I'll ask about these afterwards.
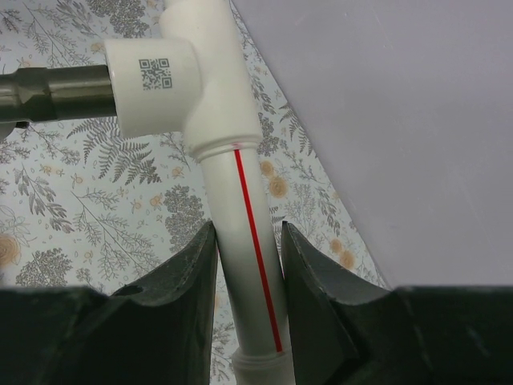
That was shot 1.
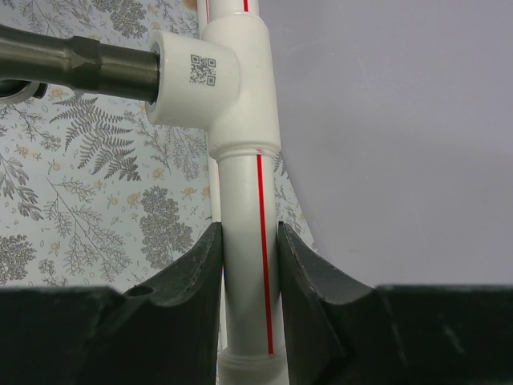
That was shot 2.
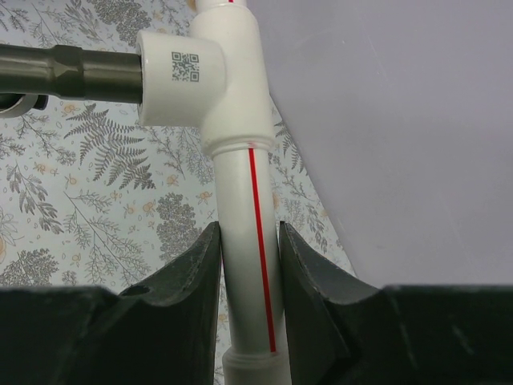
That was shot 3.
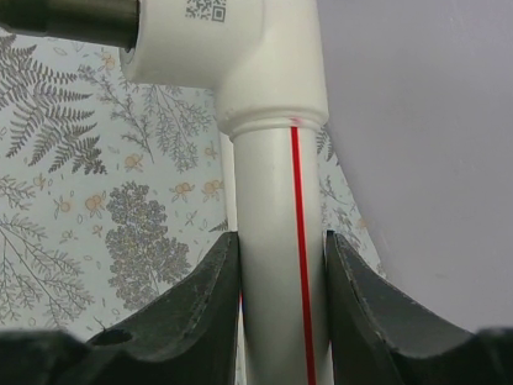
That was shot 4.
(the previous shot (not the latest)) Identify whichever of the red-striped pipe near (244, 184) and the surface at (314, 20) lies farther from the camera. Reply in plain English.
It's the surface at (314, 20).
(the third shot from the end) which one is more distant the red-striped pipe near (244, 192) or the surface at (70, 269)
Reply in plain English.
That would be the surface at (70, 269).
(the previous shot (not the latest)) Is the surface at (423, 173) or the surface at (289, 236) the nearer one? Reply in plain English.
Looks like the surface at (289, 236).
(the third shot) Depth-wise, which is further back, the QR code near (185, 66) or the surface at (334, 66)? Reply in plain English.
The surface at (334, 66) lies farther out.
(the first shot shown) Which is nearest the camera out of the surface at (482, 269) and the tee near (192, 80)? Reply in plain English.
The tee near (192, 80) sits closer.
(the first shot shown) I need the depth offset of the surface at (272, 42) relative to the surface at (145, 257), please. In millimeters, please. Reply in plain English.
It's 117 mm deeper.
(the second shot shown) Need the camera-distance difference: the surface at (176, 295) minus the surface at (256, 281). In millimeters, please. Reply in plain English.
My estimate is -58 mm.
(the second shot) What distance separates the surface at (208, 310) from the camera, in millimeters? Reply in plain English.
85 mm or so.
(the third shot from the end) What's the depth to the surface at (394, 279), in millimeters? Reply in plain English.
It's roughly 609 mm from the lens.
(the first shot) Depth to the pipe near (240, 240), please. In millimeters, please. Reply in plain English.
The pipe near (240, 240) sits about 129 mm away.
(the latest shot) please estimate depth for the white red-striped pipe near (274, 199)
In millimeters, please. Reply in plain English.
Maybe 129 mm.
